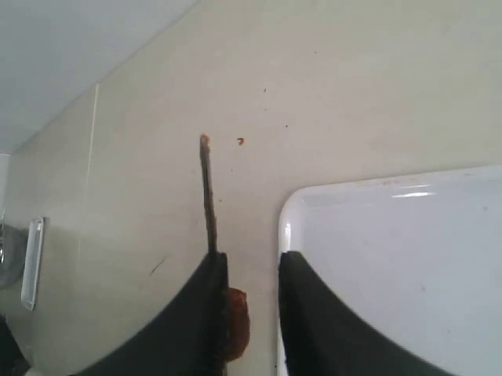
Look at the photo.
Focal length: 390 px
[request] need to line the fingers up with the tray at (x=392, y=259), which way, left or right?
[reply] right
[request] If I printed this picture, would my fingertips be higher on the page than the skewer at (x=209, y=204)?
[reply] No
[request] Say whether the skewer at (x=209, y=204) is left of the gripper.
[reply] Yes
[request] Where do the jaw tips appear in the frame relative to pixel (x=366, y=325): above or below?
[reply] Above
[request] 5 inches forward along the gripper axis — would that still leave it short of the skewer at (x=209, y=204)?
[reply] Yes
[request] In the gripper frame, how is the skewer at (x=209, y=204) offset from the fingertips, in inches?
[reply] 1.7 to the left; 4.4 down; 11.6 forward
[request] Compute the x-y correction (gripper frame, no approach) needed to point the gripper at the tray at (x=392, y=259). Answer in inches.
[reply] 3.6 to the right; 2.6 down
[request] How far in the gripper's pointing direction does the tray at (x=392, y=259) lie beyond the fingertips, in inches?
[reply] 4.5
